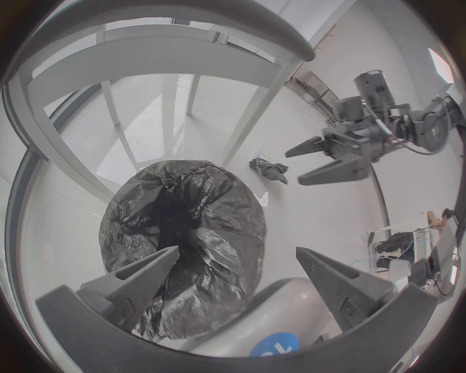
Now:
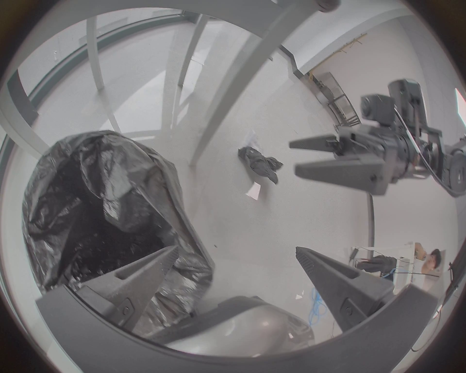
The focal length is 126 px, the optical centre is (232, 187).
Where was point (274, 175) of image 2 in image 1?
[283, 177]
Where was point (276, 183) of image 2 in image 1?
[286, 183]
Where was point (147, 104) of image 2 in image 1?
[165, 135]
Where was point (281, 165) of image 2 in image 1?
[287, 167]
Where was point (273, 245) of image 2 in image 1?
[294, 238]
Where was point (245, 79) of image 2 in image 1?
[258, 114]
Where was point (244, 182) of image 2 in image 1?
[258, 188]
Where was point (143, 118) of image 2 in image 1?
[165, 147]
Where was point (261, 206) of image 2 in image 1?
[277, 206]
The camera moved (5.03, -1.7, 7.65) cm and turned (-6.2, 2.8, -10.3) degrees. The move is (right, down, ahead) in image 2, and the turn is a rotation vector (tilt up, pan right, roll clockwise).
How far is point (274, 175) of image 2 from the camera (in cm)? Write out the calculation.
Match in image 1: (283, 177)
Lens distortion: small
With the camera's turn undone = (283, 177) rotated by (6.2, -2.8, 10.3) degrees = (279, 172)
Shift in x = 279 − 274 = 5 px, too small to triangulate
Estimated depth ≈ 41.0 cm
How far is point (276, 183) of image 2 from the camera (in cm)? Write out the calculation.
Match in image 1: (286, 183)
Lens distortion: small
With the camera's turn undone = (286, 183) rotated by (6.2, -2.8, 10.3) degrees = (280, 179)
Shift in x = 280 − 276 = 4 px, too small to triangulate
Estimated depth ≈ 41.2 cm
